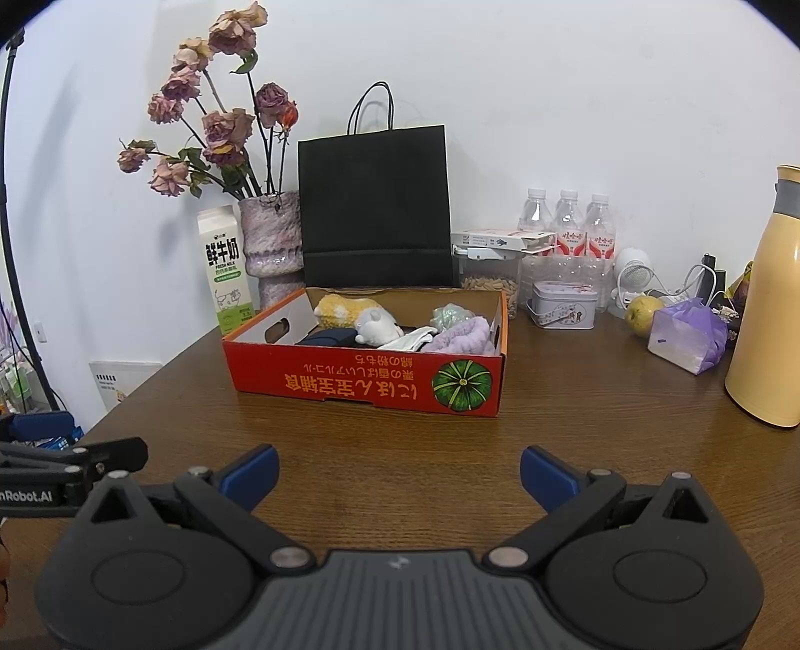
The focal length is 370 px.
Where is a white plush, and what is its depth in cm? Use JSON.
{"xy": [376, 326], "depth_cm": 48.7}
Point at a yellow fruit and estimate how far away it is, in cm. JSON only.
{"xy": [640, 312], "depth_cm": 49.8}
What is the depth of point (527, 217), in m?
0.61
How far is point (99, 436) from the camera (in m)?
0.35
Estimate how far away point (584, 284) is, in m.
0.59
